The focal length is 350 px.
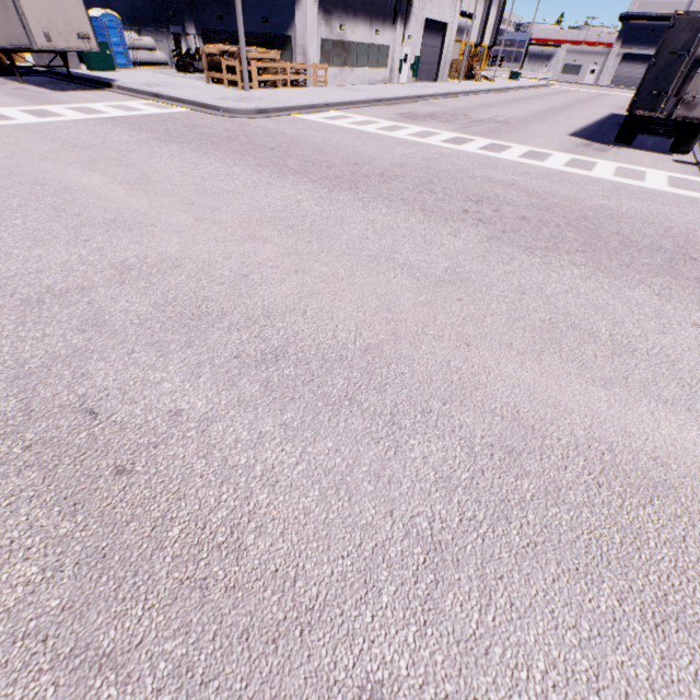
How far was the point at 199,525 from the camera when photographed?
2238mm

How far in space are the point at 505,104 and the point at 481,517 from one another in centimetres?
3110

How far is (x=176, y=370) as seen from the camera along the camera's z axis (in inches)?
128

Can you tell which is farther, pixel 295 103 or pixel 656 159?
pixel 295 103

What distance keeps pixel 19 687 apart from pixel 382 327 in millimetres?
3528

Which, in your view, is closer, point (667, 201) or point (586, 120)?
point (667, 201)

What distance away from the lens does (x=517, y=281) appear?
5.00 m

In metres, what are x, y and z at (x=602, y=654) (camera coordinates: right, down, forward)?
(1.35, 1.64, 1.88)

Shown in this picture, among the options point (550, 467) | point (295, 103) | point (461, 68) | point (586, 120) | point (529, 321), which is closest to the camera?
point (550, 467)

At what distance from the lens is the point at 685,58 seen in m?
11.7

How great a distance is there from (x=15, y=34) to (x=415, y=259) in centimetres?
2060

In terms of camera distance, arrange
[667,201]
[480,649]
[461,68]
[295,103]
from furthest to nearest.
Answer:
[461,68] > [295,103] > [667,201] > [480,649]

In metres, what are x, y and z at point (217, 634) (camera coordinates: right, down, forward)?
(-0.70, 1.49, 1.84)

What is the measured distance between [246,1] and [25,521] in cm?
3187

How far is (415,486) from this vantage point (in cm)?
254

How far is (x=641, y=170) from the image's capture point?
11.3 metres

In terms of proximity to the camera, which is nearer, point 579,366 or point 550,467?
point 550,467

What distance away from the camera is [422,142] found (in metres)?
12.3

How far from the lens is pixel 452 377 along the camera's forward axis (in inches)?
135

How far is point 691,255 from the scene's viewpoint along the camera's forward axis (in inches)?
243

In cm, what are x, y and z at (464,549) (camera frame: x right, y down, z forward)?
(73, 127, 223)

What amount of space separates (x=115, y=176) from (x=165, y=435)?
7.18m

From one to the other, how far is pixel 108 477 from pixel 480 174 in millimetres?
10421
